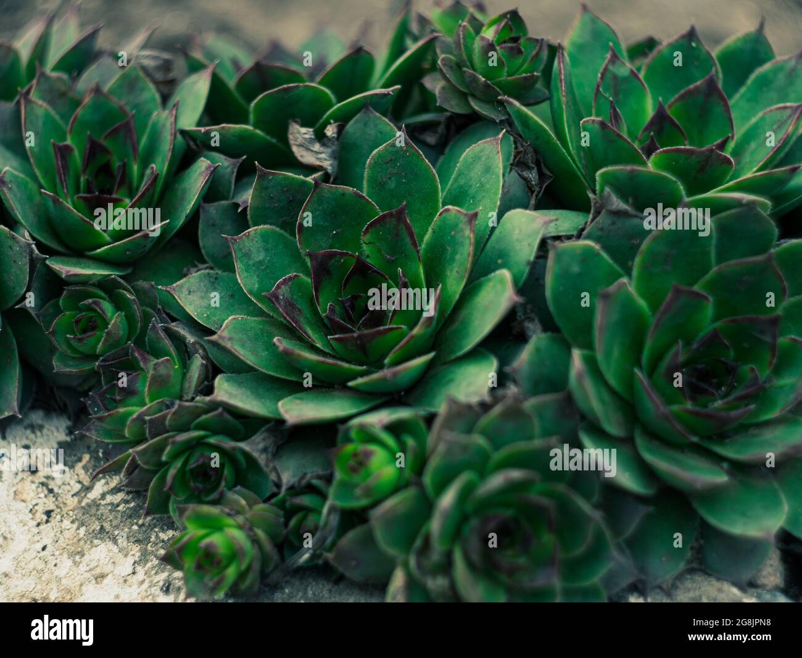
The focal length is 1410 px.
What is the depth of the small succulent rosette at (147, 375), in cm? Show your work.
Edge pixels: (93, 438), (198, 350)
True size ≈ 3.0 cm
Size in pixels = √((198 - 93)² + (438 - 350)²) = 137 px
Depth = focal length × true size / size in pixels = 1410 × 3.0 / 137 = 30.9 cm
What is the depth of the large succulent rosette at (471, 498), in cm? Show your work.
Edge pixels: (330, 498), (597, 498)
True size ≈ 5.0 cm
Size in pixels = 597 - 330 = 267 px
Depth = focal length × true size / size in pixels = 1410 × 5.0 / 267 = 26.4 cm
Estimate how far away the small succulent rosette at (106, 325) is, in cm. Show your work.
Edge pixels: (39, 315), (156, 315)
True size ≈ 2.7 cm
Size in pixels = 156 - 39 = 117 px
Depth = focal length × true size / size in pixels = 1410 × 2.7 / 117 = 32.5 cm
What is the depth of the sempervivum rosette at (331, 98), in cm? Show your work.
Edge pixels: (182, 131), (432, 65)
True size ≈ 6.3 cm
Size in pixels = √((432 - 182)² + (131 - 65)²) = 259 px
Depth = focal length × true size / size in pixels = 1410 × 6.3 / 259 = 34.3 cm
